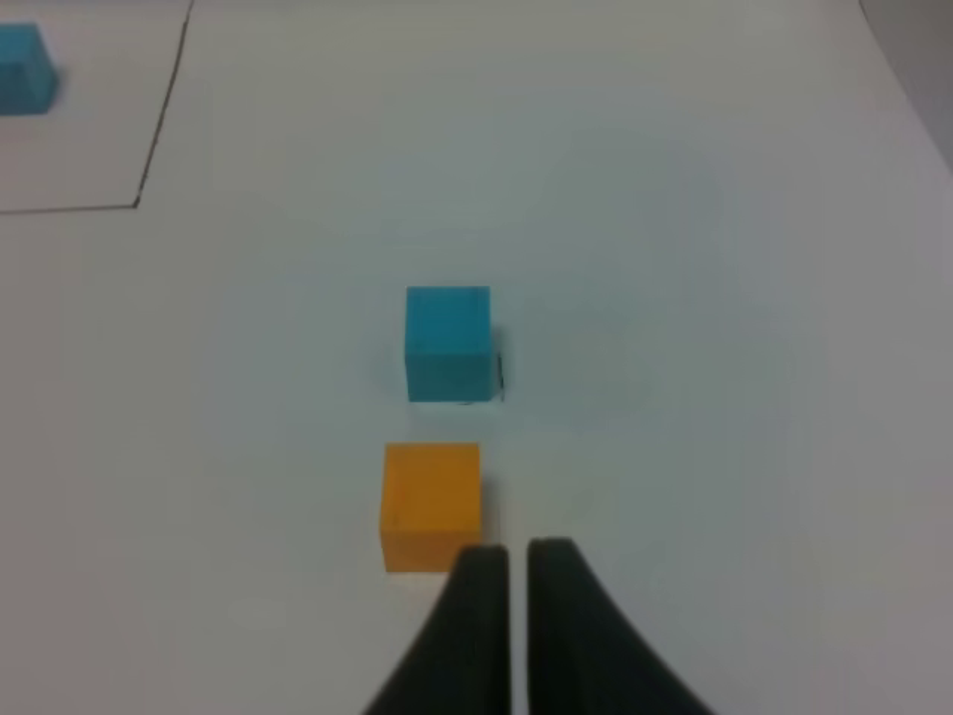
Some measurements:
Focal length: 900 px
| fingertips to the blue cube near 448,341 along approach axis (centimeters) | 29 |
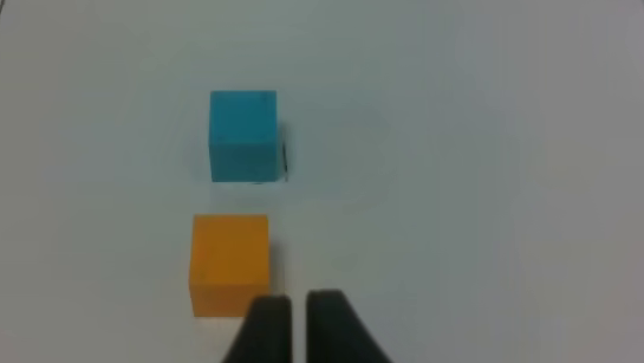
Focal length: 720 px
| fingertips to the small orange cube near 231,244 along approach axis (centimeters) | 23 |
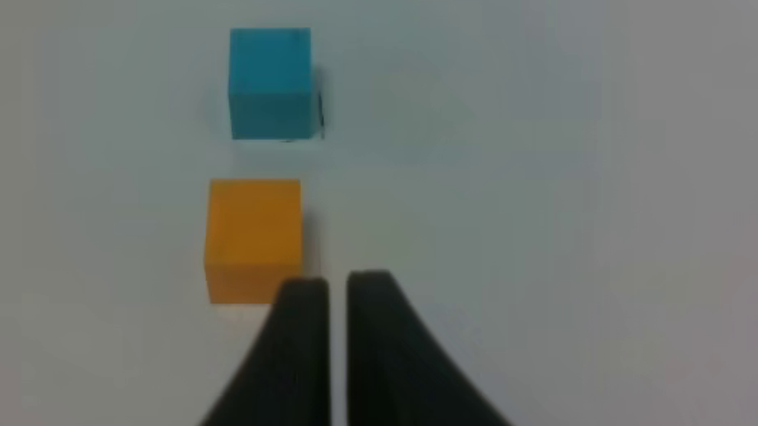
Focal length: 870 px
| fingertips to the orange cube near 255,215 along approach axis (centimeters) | 23 |
